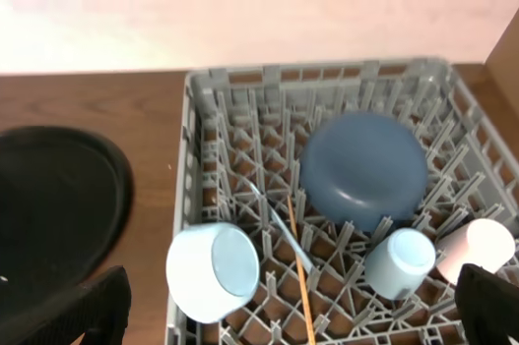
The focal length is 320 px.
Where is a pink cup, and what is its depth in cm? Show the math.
Pixel: (478, 249)
Opposite edges: (439, 272), (509, 231)
Apparent size = √((509 − 439)² + (272 − 231)²) = 81 px
True size ≈ 10.6 cm
Distance from the camera = focal length × true size / apparent size = 320 × 10.6 / 81 = 41.9 cm
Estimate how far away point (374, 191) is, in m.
0.435
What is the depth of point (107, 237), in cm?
47.4
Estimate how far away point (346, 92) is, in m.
0.607
